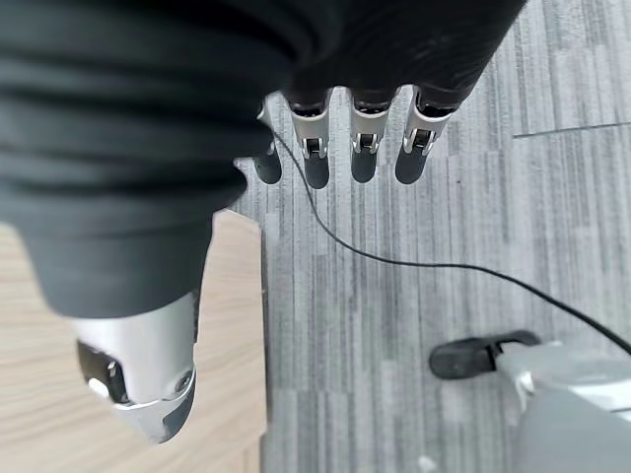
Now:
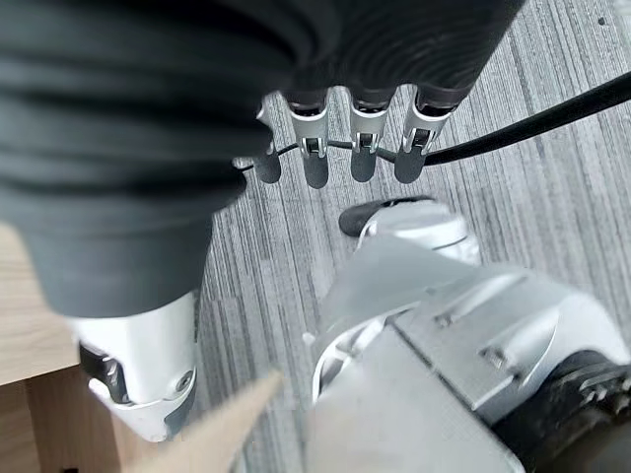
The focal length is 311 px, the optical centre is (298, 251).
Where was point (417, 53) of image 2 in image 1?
on the gripper
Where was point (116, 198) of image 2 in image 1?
on the gripper
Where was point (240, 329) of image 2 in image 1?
[344, 430]
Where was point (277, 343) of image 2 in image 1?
[387, 458]
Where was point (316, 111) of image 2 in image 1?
on the gripper
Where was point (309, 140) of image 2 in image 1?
on the gripper
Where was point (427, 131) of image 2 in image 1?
on the gripper
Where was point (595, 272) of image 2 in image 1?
out of view
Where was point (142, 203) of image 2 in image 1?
on the gripper
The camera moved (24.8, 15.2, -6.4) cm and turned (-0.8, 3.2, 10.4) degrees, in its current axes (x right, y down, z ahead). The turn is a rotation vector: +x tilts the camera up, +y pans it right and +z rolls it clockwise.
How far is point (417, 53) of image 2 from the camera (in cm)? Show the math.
In image 1: it moves with the camera, so can't triangulate
Depth ≈ 7.0 cm
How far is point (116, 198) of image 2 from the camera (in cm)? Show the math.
In image 1: it moves with the camera, so can't triangulate
Depth ≈ 5.0 cm
